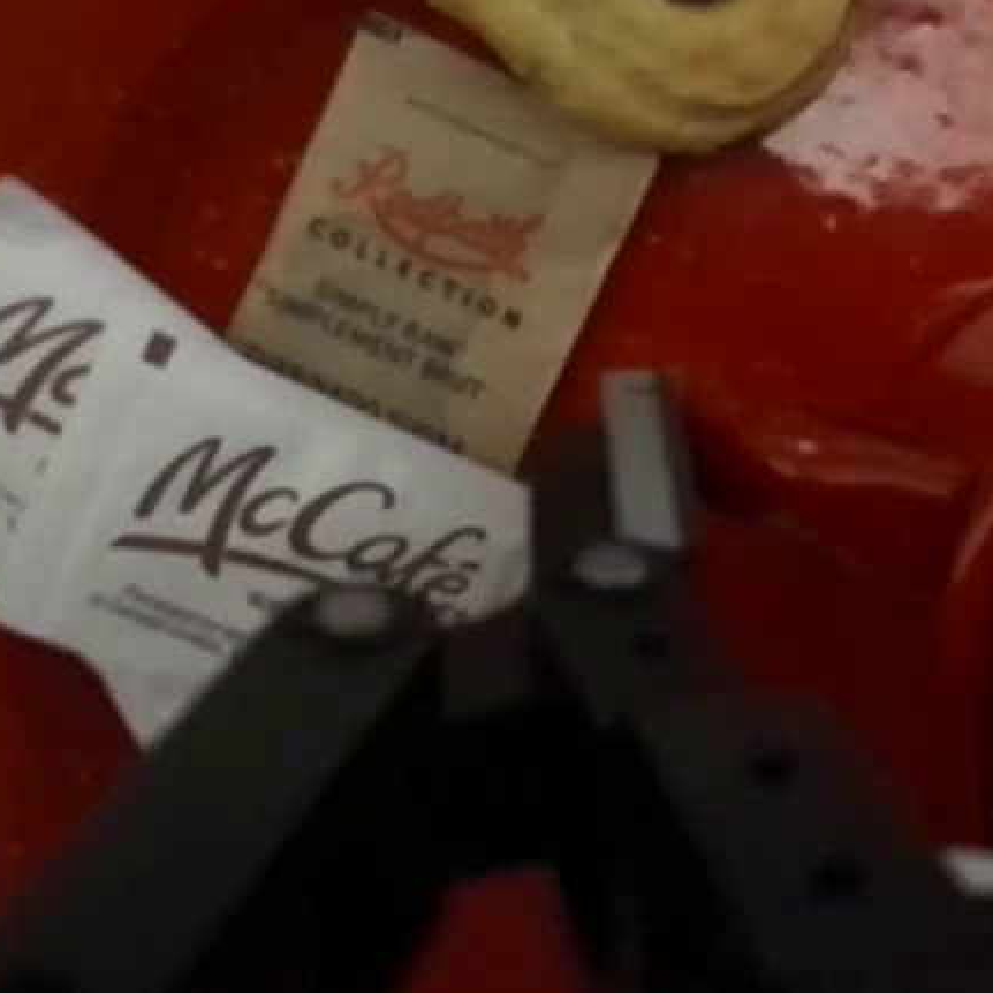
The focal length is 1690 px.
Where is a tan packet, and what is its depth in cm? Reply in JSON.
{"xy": [461, 206], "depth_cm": 22.4}
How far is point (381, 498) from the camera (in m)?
0.223
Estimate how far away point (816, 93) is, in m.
0.221
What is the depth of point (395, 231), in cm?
22.5
